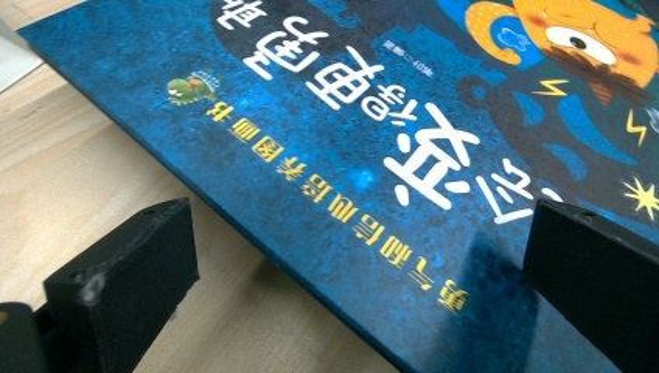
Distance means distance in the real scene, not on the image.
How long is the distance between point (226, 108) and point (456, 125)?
7.1 centimetres

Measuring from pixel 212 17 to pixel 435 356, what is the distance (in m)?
0.121

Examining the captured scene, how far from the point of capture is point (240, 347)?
0.112 meters

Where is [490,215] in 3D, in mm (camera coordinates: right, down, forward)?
(46, 8, 95)

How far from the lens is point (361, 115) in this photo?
0.103m

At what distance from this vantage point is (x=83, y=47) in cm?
9.6

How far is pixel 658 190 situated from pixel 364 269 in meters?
0.112

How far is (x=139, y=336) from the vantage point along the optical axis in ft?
0.204

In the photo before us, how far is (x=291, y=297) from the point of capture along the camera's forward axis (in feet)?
0.401

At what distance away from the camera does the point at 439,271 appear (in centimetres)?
8.5

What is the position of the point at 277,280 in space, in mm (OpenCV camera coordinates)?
(-19, 34, 124)

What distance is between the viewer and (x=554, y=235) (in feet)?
0.249

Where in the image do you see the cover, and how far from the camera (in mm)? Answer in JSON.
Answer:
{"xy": [373, 156], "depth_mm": 97}

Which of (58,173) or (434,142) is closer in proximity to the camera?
(434,142)

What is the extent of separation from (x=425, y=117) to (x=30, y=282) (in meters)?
0.137

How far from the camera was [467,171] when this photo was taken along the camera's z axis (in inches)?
3.96

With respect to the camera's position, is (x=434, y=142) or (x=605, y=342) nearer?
(x=605, y=342)
